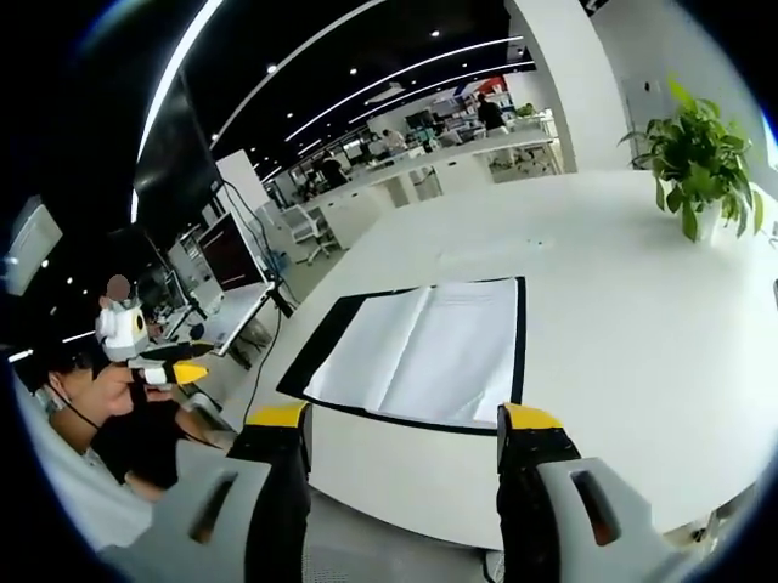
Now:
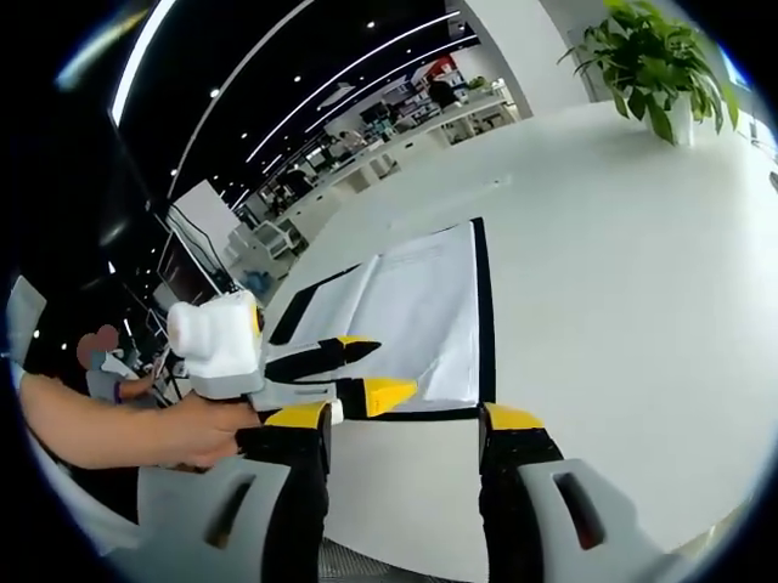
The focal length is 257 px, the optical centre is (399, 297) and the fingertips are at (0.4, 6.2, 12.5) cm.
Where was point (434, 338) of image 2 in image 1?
[481, 375]
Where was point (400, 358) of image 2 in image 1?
[452, 386]
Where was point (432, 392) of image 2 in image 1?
[478, 415]
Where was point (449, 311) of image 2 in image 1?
[493, 356]
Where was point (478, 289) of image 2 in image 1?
[516, 342]
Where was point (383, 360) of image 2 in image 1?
[436, 384]
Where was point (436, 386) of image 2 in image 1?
[481, 412]
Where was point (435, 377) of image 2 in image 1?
[481, 405]
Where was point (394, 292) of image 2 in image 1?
[447, 328]
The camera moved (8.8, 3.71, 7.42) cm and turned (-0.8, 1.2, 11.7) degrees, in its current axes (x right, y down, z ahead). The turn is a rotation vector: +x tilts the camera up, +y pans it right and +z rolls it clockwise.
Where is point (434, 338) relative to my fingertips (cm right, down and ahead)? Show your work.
In image 1: (481, 375)
Lens distortion: too large to triangulate
Depth: about 26.2 cm
Right of the camera = (x - centre x) * depth / focal length = (434 - 399) * 26.2 / 257 = 3.6 cm
Down from the camera = (y - centre y) * depth / focal length = (338 - 297) * 26.2 / 257 = 4.2 cm
Offset = (right, down, depth) - fingertips = (3.6, 4.2, 26.2) - (0.4, 6.2, 12.5) = (3.2, -2.0, 13.7) cm
Between the fingers? no
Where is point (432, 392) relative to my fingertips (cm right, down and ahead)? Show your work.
In image 1: (478, 415)
Lens distortion: too large to triangulate
Depth: about 21.3 cm
Right of the camera: about 2.8 cm
Down from the camera: about 8.4 cm
Offset = (right, down, depth) - fingertips = (2.8, 8.4, 21.3) - (0.4, 6.2, 12.5) = (2.4, 2.2, 8.8) cm
Between the fingers? no
